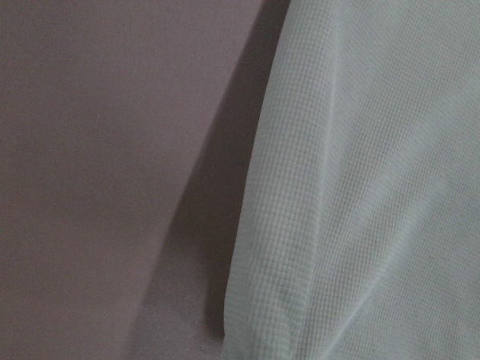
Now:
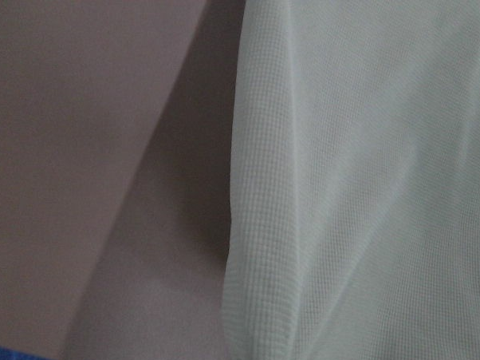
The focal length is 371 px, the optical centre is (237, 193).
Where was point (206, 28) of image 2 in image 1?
[203, 168]
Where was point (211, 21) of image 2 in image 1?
[210, 160]
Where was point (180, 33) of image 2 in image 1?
[171, 176]
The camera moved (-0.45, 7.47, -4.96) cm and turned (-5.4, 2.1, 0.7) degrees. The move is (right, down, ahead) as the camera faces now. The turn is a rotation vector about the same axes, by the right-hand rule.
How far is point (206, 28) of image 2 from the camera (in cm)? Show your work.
Match in image 1: (203, 168)
Lens distortion: small
Corrected for the turn = (203, 168) rotated by (5.4, -2.1, -0.7) degrees = (188, 133)
Parallax in y = 133 - 28 = 105 px
Pixels from centre = 133 - 193 = -60 px
Depth = (focal length * move down - pixels from centre * move ahead) / parallax = (371 * 7.47 - (-60) * (-4.96)) / 105 = (2771.37 - 297.6) / 105 = 2473.77 / 105 = 23.6 cm
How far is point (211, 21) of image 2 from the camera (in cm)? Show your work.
Match in image 1: (210, 160)
Lens distortion: small
Corrected for the turn = (210, 160) rotated by (5.4, -2.1, -0.7) degrees = (195, 125)
Parallax in y = 125 - 21 = 104 px
Pixels from centre = 125 - 193 = -68 px
Depth = (focal length * move down - pixels from centre * move ahead) / parallax = (371 * 7.47 - (-68) * (-4.96)) / 104 = (2771.37 - 337.28) / 104 = 2434.09 / 104 = 23.4 cm
